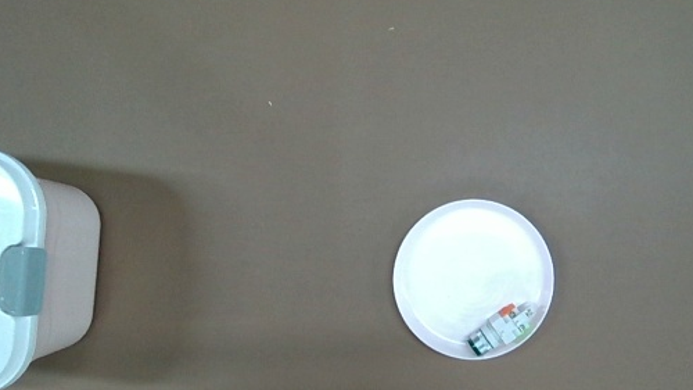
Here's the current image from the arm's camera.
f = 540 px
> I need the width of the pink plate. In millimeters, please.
It's about 184 mm across.
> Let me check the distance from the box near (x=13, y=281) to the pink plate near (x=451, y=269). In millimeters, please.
Approximately 442 mm.
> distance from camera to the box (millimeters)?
Estimated at 498 mm.
